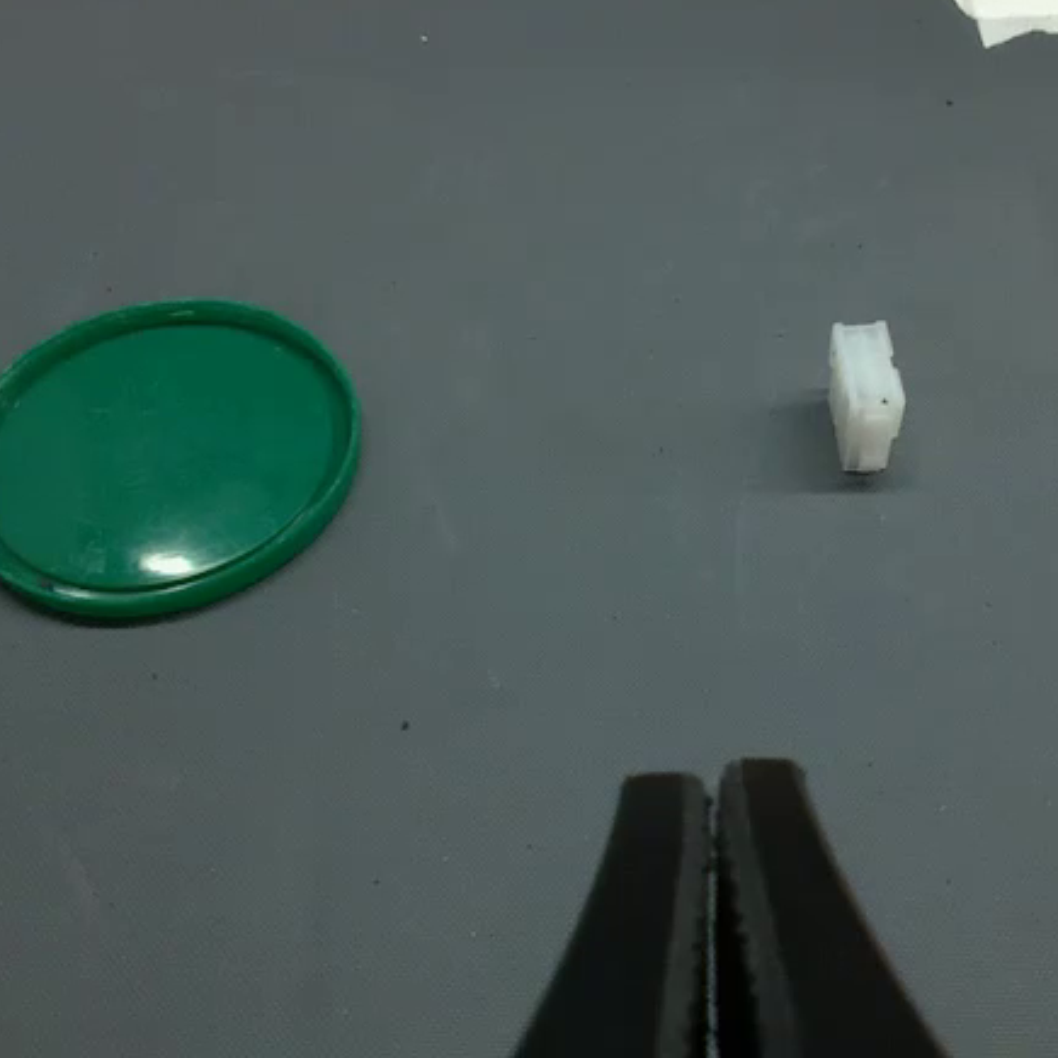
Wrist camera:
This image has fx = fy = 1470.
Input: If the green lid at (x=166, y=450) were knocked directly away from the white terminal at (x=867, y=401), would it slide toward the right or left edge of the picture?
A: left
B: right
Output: A
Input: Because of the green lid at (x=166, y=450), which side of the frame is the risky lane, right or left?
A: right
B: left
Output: B
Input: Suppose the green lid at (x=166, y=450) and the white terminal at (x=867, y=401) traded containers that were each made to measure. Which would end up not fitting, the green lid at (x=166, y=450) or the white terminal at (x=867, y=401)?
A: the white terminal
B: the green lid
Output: B
